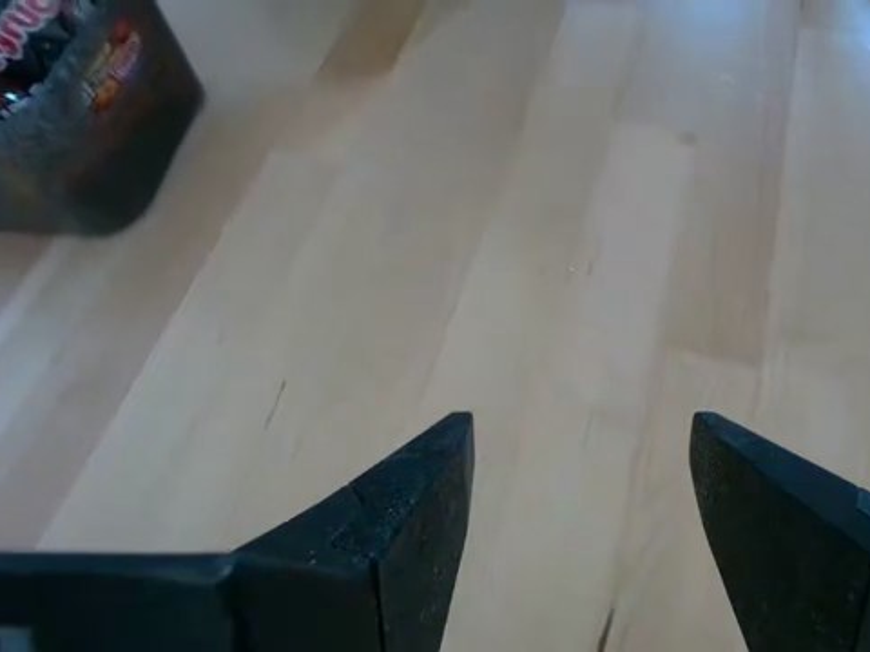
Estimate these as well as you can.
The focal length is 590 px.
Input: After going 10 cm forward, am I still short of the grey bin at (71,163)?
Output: yes
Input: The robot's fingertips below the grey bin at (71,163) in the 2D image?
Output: yes
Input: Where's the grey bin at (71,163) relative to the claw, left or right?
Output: left
